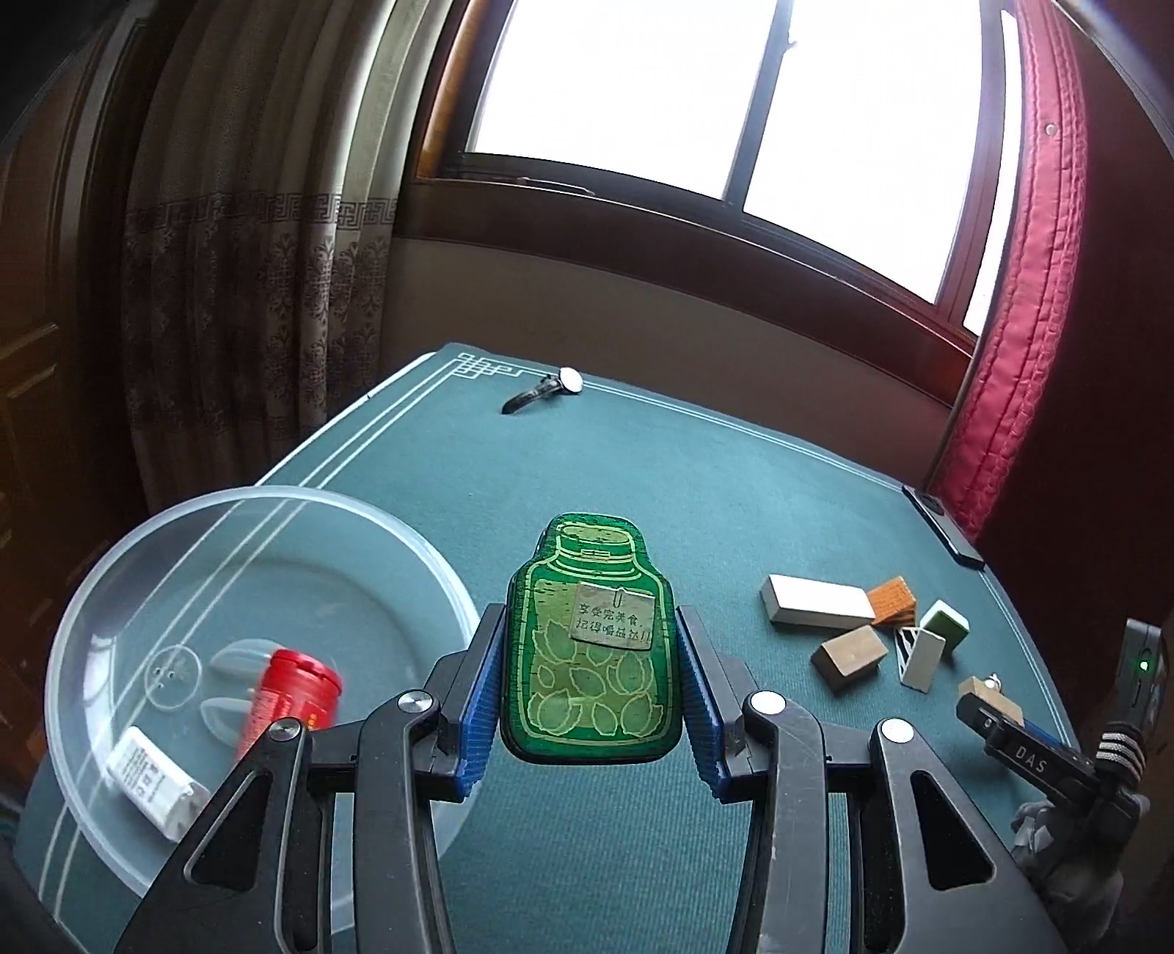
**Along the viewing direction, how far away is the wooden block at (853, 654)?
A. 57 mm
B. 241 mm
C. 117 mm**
B

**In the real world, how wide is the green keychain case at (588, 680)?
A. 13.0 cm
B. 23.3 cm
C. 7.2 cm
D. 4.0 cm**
D

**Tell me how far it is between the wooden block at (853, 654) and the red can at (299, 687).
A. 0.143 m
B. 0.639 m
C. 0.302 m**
C

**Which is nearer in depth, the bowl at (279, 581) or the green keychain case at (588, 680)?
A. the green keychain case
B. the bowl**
A

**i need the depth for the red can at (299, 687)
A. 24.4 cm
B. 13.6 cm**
B

